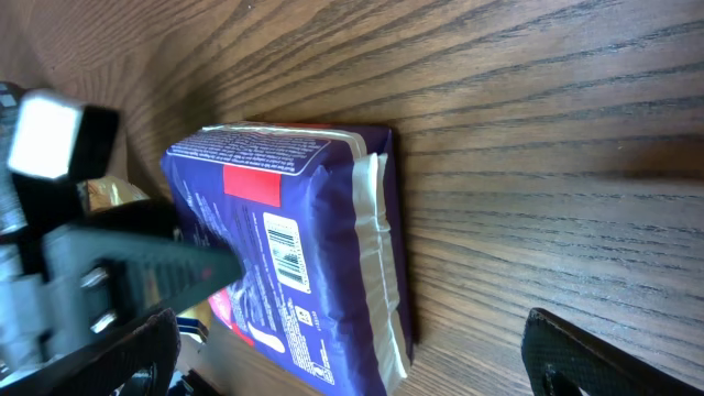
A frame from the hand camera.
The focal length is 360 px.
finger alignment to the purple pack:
Left by 2.4cm, then up by 1.7cm.
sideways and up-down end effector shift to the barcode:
Left by 2.8cm, then up by 0.1cm.
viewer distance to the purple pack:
13.4cm.
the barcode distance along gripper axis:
5.3cm.
